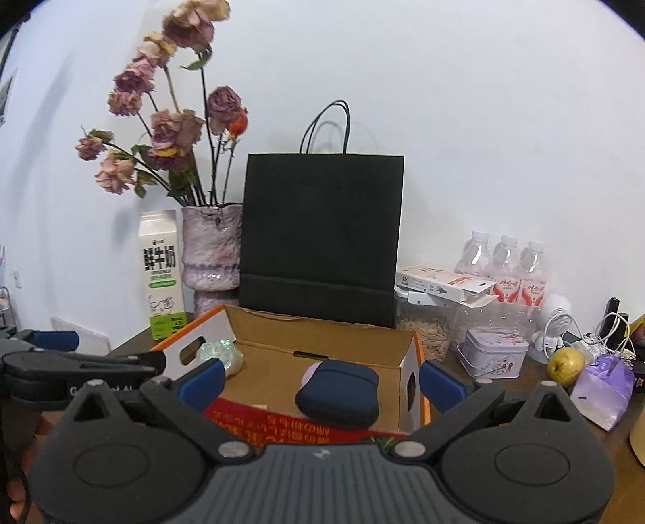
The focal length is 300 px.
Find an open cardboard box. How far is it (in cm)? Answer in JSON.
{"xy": [323, 343], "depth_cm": 47.9}
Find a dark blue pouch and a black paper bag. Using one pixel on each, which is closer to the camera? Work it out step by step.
Dark blue pouch: at (338, 393), depth ~ 24.7 cm
Black paper bag: at (321, 238), depth ~ 45.2 cm
Comparison: 24.7 < 45.2
Answer: dark blue pouch
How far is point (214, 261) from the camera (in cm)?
48.4
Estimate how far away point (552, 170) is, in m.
0.429
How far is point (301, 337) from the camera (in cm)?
48.6
